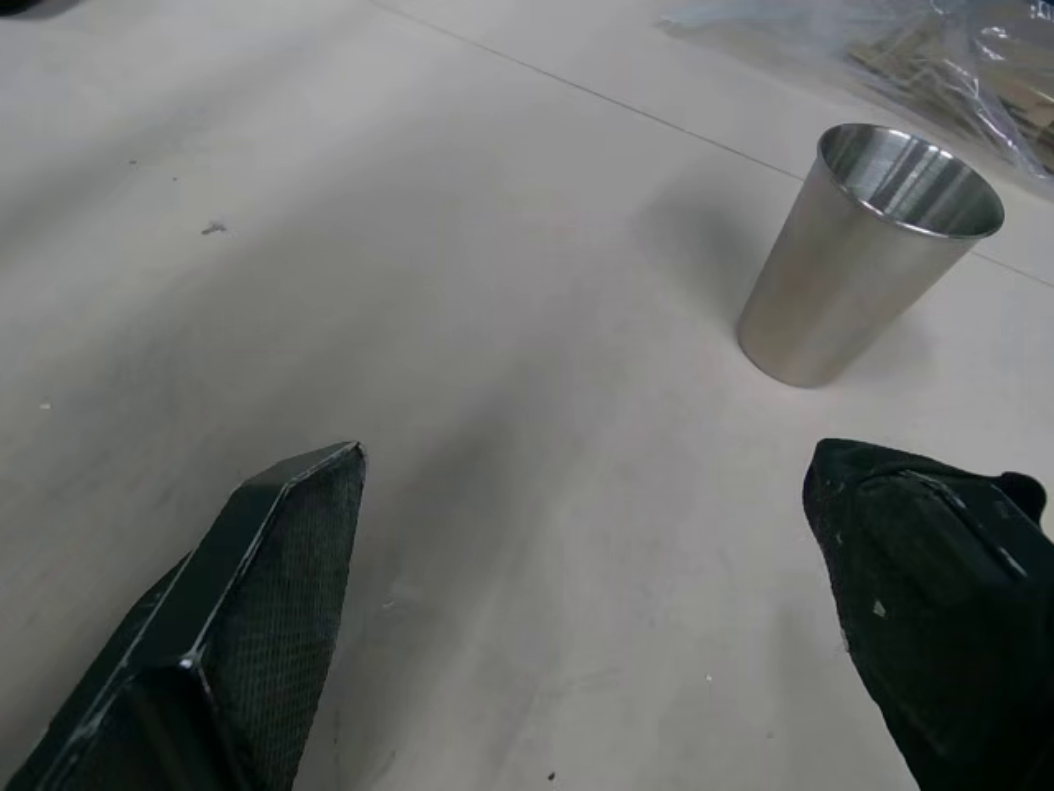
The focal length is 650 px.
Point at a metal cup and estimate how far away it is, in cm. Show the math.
Location: (832, 276)
Opposite edges: (799, 193), (904, 310)
Size in pixels = sqrt((904 - 799)^2 + (310 - 193)^2) = 157 px
Real size: about 5.1 cm
Distance from the camera = focal length * real size / size in pixels = 650 * 5.1 / 157 = 21.1 cm
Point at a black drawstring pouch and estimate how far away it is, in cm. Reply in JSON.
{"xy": [939, 552], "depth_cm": 6.8}
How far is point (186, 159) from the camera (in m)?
0.255
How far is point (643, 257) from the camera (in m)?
0.270
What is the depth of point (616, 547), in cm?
17.5
